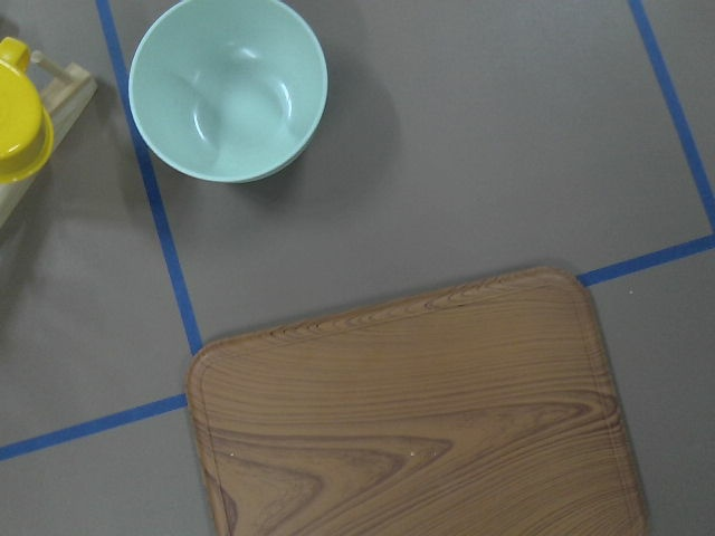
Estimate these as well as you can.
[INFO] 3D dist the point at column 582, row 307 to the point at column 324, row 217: 200 millimetres
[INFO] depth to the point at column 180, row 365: 391 millimetres
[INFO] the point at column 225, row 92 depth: 395 millimetres
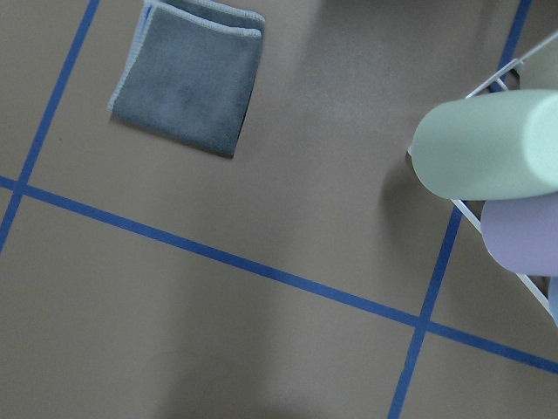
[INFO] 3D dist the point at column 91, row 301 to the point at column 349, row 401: 254 millimetres
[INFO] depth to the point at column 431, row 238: 373 millimetres
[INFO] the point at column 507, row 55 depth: 384 millimetres
